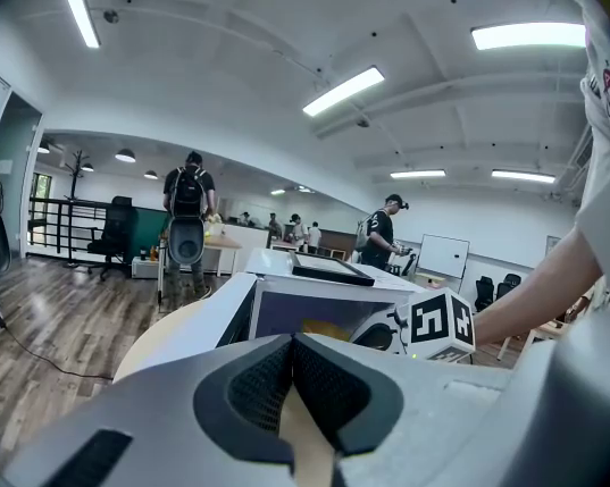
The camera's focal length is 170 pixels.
Q1. What depth does the camera see pixel (437, 133) at (m)?
A1. 2.56

Q2. What depth does the camera see pixel (375, 119) at (m)?
A2. 2.62

Q3. What depth does the camera see pixel (452, 250) at (m)?
A3. 3.56

Q4. What depth does the camera see pixel (250, 244) at (m)?
A4. 3.16

Q5. What depth does the camera see pixel (345, 229) at (m)?
A5. 5.98

Q6. What depth does the camera see pixel (428, 207) at (m)?
A6. 4.18

